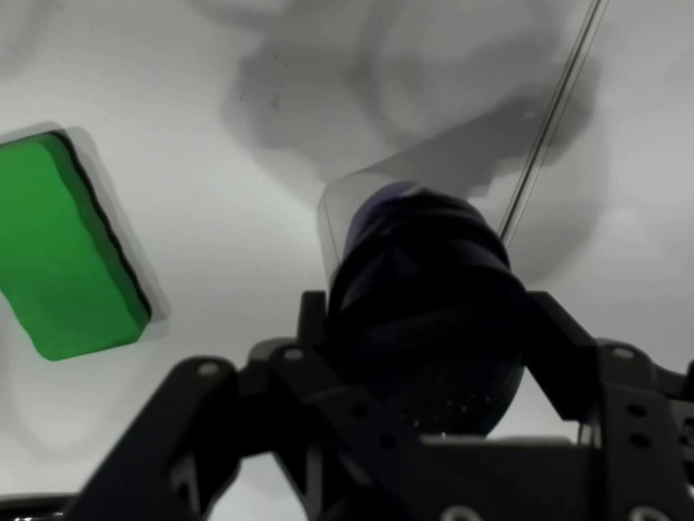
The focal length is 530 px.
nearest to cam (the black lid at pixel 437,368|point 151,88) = the black lid at pixel 437,368
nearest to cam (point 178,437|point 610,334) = point 178,437
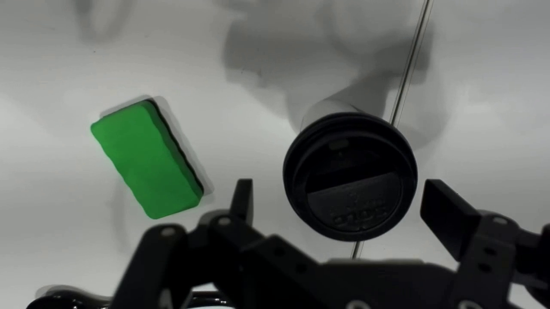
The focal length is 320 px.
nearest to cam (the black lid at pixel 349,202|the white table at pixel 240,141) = the black lid
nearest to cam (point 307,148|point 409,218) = point 307,148
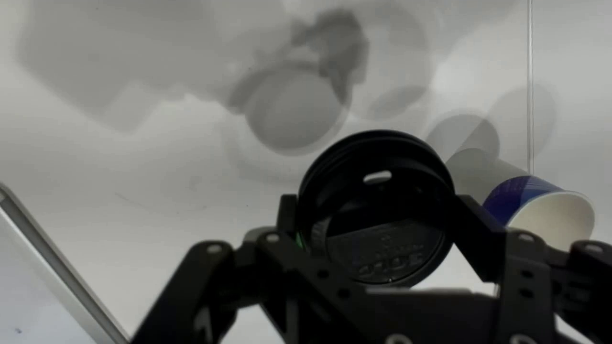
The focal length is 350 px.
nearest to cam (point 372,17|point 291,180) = point 372,17
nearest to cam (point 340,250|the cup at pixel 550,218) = point 340,250
